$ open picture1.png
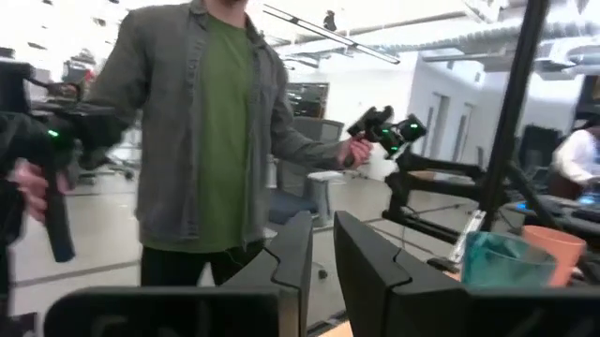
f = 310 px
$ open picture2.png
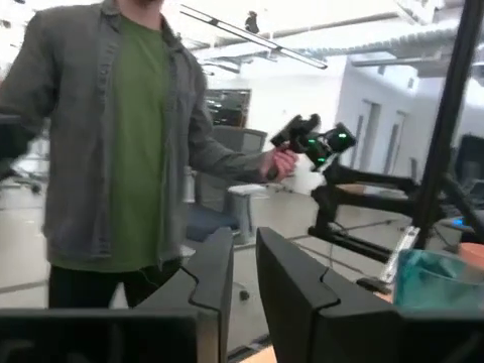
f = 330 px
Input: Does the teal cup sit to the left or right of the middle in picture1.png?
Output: Right
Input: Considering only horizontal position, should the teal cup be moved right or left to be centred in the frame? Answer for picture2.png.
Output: Left
